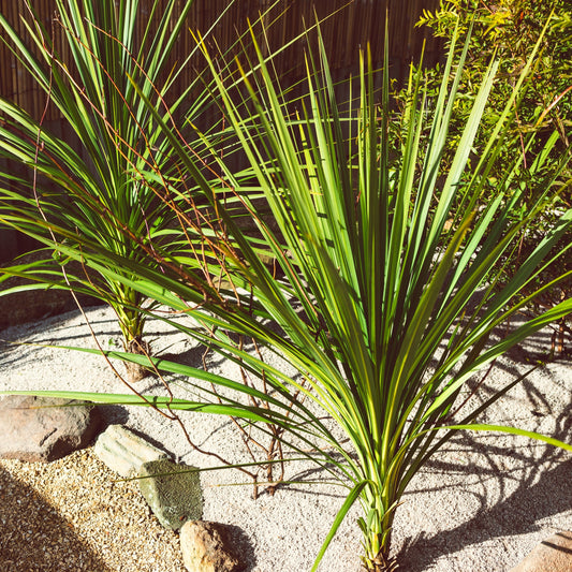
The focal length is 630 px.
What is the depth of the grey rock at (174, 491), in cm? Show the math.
Edges: (171, 459), (171, 529)
Real size: about 20.9 cm
Size in the image = 529 - 459 = 70 px
Depth = focal length * real size / size in the image = 630 * 20.9 / 70 = 188.1 cm
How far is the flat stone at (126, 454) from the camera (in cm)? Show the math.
Edges: (111, 424), (166, 459)
Real size: about 21.1 cm
Size in the image = sqrt((166 - 111)^2 + (459 - 424)^2) = 65 px
Depth = focal length * real size / size in the image = 630 * 21.1 / 65 = 204.5 cm
